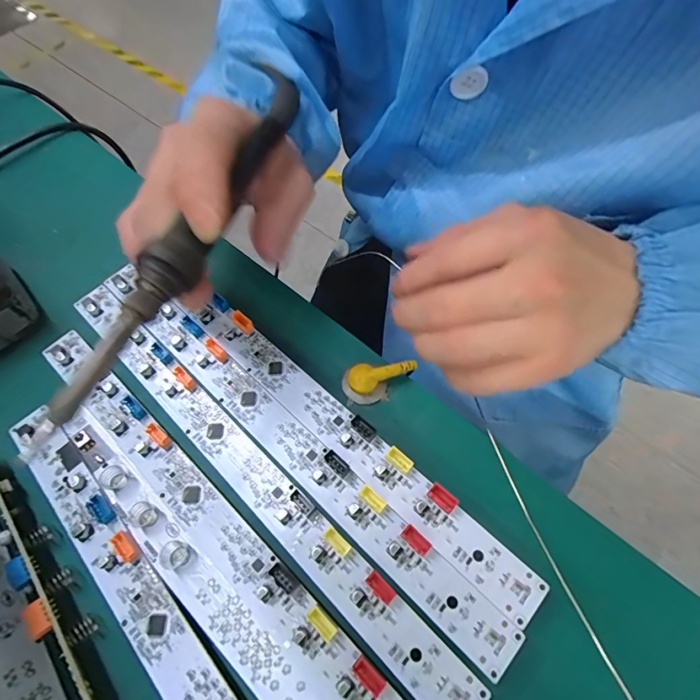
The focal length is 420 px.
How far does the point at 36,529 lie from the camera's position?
7.95 inches

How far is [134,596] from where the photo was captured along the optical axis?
182 millimetres

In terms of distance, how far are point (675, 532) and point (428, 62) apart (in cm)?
100.4

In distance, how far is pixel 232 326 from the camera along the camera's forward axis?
244 millimetres

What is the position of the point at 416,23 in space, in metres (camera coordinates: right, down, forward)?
(0.034, -0.168, 0.216)

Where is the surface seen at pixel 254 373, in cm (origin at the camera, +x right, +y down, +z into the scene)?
(-5.2, 1.3, 22.9)

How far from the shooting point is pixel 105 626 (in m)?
0.187

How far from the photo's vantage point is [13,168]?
14.11 inches

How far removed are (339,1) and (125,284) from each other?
23.0 cm

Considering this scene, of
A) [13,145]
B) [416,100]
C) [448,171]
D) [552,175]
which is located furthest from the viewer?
[13,145]

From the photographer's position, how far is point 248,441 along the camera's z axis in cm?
21.2

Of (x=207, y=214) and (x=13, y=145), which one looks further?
(x=13, y=145)

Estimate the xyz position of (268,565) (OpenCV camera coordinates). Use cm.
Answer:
(-3.6, 9.5, 18.4)

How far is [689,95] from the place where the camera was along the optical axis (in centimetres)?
18.8

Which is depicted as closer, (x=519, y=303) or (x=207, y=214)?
(x=207, y=214)

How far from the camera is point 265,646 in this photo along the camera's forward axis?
6.82 inches

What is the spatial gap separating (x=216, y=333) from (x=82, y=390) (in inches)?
4.33

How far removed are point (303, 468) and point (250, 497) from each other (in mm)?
28

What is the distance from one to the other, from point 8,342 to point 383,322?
27.2 centimetres

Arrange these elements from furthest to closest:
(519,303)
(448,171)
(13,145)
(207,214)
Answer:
(13,145) > (448,171) > (519,303) > (207,214)

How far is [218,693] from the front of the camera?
164 mm

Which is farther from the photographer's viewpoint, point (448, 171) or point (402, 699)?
point (448, 171)

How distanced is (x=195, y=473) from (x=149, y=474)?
0.024 metres
